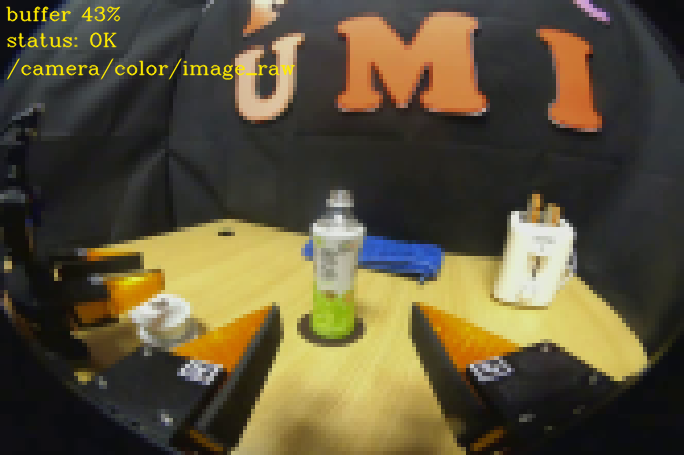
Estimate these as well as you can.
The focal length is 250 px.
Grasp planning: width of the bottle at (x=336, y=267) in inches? 1.8 inches
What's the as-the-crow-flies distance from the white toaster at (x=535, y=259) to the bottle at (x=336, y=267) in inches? 11.6 inches
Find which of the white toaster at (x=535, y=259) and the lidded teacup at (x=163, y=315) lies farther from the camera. the white toaster
